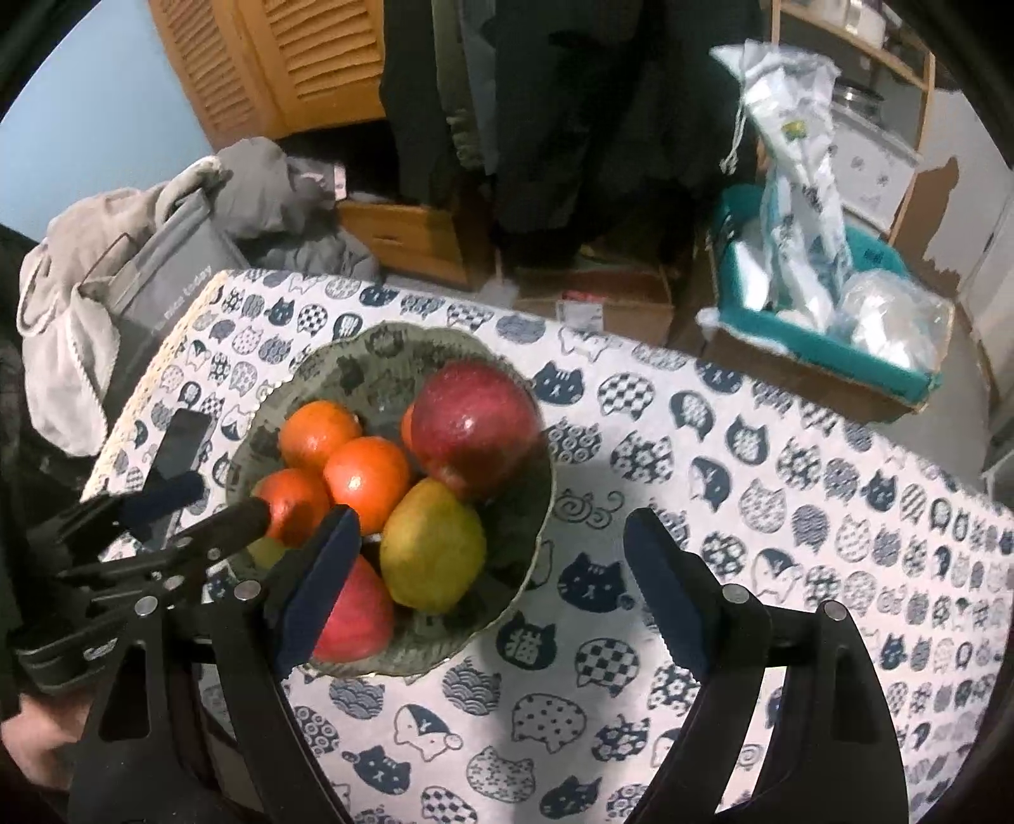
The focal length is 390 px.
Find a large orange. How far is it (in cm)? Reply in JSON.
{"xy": [297, 499], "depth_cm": 19.3}
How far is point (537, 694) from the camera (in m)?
0.176
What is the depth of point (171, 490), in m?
0.156
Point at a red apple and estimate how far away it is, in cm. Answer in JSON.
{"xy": [473, 419], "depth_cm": 19.1}
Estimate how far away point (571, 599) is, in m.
0.203
